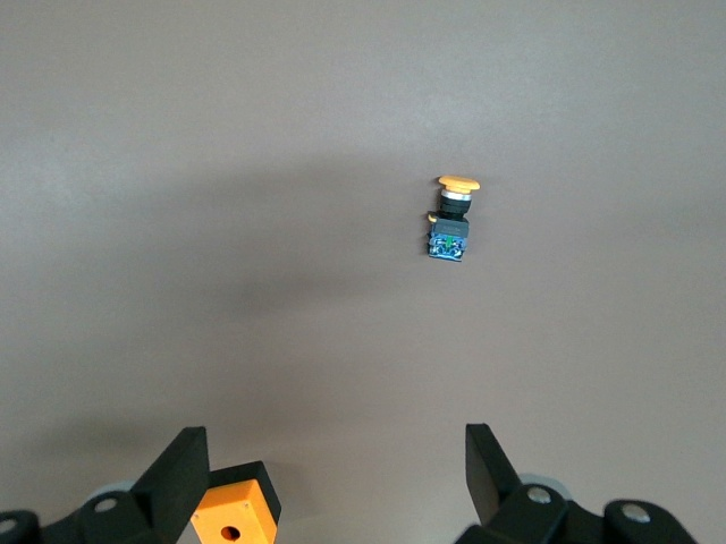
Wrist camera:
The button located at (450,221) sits 41.8 cm from the camera.
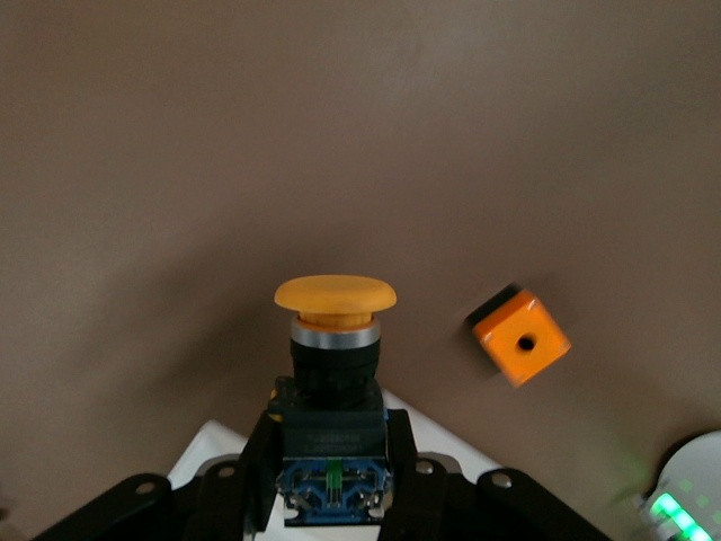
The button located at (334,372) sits 13.7 cm from the camera.
